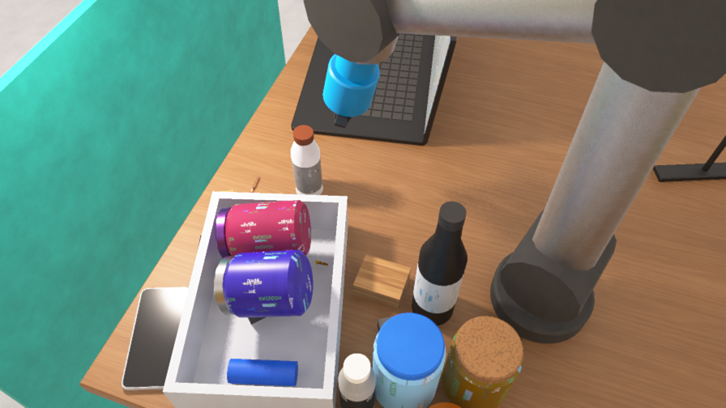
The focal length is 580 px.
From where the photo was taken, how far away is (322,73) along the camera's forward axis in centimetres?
112.3

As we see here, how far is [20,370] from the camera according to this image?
101.3 cm

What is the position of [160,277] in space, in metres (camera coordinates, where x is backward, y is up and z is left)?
(-0.866, -0.109, 0.301)

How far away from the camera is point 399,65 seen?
1135mm

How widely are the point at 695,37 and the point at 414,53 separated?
78.1cm

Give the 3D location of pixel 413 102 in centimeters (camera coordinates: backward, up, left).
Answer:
(-107.4, 18.7, -9.3)

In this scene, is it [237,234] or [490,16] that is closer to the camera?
[490,16]

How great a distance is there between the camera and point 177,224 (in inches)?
55.46

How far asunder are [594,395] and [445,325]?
21.1cm

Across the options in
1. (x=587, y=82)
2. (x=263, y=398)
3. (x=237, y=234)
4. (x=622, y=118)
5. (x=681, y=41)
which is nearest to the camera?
(x=681, y=41)

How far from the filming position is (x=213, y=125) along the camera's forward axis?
56.98 inches

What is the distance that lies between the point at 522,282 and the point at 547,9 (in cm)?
36.7

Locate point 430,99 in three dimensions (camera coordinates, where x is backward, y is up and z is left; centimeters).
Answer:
(-100.8, 17.9, -11.7)

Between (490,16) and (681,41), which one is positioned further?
(490,16)

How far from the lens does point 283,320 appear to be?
0.822 metres

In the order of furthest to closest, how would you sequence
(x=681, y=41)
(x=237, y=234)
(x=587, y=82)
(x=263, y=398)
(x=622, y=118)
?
1. (x=587, y=82)
2. (x=237, y=234)
3. (x=263, y=398)
4. (x=622, y=118)
5. (x=681, y=41)

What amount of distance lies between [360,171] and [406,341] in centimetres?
39.1

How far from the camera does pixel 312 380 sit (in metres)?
0.770

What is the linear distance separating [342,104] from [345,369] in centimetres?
33.8

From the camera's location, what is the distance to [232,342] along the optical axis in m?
0.802

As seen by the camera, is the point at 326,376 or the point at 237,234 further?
the point at 237,234

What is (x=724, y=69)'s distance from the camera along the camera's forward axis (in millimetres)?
415

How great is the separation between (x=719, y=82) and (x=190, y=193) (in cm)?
116.7
